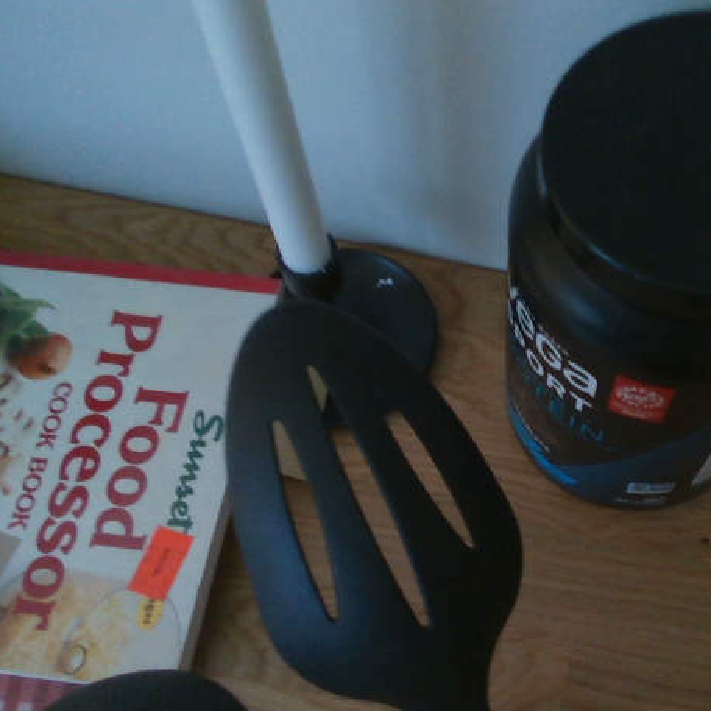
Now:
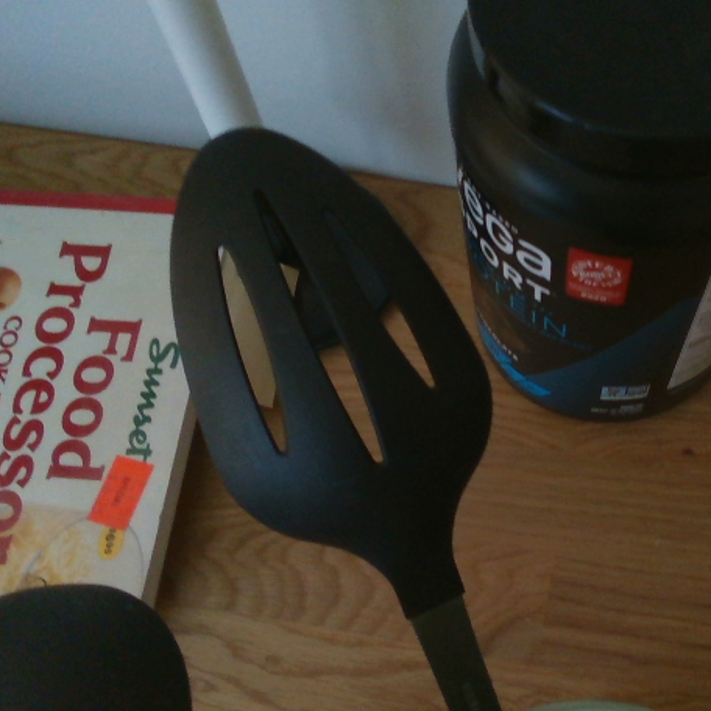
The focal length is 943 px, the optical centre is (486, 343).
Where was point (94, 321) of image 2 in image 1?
[142, 391]
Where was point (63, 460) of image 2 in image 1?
[106, 528]
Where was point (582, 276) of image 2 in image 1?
[625, 397]
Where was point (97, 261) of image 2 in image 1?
[147, 331]
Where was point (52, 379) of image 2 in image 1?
[98, 447]
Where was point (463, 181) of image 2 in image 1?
[517, 299]
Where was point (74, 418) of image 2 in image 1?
[118, 487]
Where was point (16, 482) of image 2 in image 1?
[60, 548]
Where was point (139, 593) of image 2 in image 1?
[176, 665]
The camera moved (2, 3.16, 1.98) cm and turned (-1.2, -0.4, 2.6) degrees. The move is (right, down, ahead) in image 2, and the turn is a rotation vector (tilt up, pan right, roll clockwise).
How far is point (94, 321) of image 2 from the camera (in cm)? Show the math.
Match in image 1: (142, 391)
Lens distortion: small
Without the rotation = (142, 391) rotated by (1.2, 0.4, -2.6) degrees = (152, 386)
Disparity in y = 386 - 321 = 65 px
Pixels from centre = 386 - 343 = 43 px
Depth = (focal length * move down - pixels from centre * move ahead) / disparity = (943 * 3.16 - 43 * 1.98) / 65 = (2979.88 - 85.14) / 65 = 2894.74 / 65 = 44.5 cm
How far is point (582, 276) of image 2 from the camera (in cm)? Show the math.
Match in image 1: (625, 397)
Lens distortion: small
Without the rotation = (625, 397) rotated by (1.2, 0.4, -2.6) degrees = (633, 371)
Disparity in y = 371 - 276 = 95 px
Pixels from centre = 371 - 343 = 28 px
Depth = (focal length * move down - pixels from centre * move ahead) / disparity = (943 * 3.16 - 28 * 1.98) / 95 = (2979.88 - 55.44) / 95 = 2924.44 / 95 = 30.8 cm
